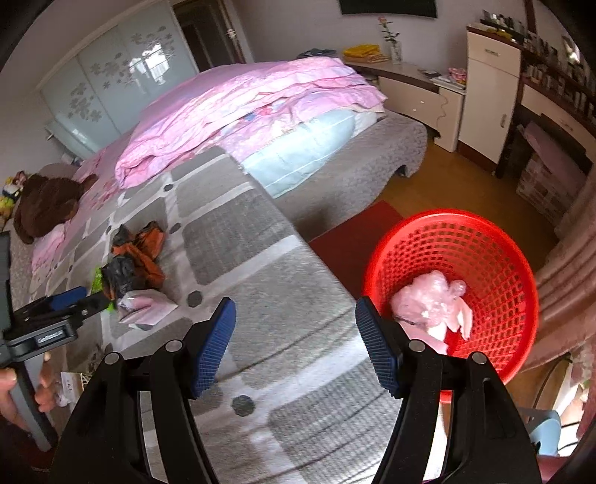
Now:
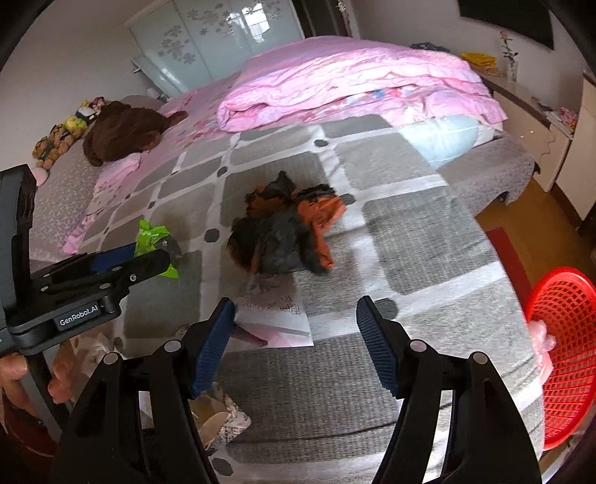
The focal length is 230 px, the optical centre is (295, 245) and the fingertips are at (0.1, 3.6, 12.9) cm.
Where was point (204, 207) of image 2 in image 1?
[99, 260]
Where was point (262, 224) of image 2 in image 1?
[110, 266]
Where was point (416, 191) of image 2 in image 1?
[223, 204]
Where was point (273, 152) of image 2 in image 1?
[139, 204]
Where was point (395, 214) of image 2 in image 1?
[203, 227]
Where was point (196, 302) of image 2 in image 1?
[100, 327]
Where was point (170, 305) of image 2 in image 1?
[89, 334]
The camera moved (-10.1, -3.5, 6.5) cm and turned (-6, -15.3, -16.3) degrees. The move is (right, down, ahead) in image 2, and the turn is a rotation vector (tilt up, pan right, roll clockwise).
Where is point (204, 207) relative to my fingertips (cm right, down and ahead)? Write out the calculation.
In image 1: (99, 260)
Lens distortion: too large to triangulate
Estimated depth ≈ 24.1 cm
Right of the camera ≈ -10.2 cm
Down from the camera ≈ -4.2 cm
Offset = (right, down, depth) - fingertips = (-10.2, -4.2, 24.1) - (0.1, 3.6, 12.9) = (-10.3, -7.8, 11.2) cm
Between the fingers? no
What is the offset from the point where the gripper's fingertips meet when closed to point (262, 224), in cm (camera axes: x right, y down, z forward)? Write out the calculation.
In image 1: (110, 266)
Lens distortion: too large to triangulate
Estimated depth ≈ 14.2 cm
Right of the camera = (x - centre x) × depth / focal length = (262 - 295) × 14.2 / 230 = -2.0 cm
Down from the camera = (y - centre y) × depth / focal length = (224 - 245) × 14.2 / 230 = -1.3 cm
Offset = (right, down, depth) - fingertips = (-2.0, -1.3, 14.2) - (0.1, 3.6, 12.9) = (-2.1, -4.9, 1.3) cm
Between the fingers? no
